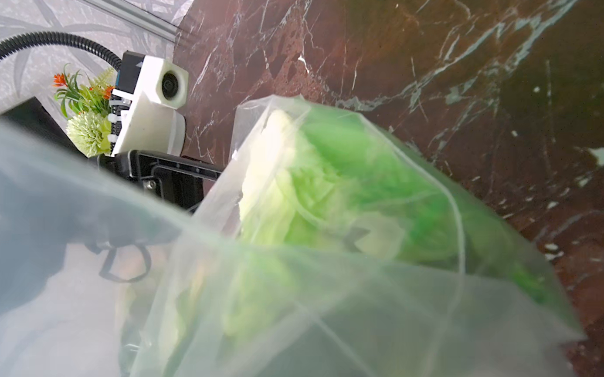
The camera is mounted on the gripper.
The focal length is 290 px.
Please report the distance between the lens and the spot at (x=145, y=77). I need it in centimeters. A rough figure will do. Around 23 centimeters.
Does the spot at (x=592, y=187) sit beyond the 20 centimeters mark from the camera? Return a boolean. false
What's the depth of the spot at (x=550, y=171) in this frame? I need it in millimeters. Looks like 131 millimeters.
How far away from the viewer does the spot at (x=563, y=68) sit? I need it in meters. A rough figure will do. Maybe 0.14 meters.
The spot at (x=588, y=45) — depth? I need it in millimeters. Roughly 131 millimeters.
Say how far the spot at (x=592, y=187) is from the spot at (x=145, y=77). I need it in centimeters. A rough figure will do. Around 27 centimeters.
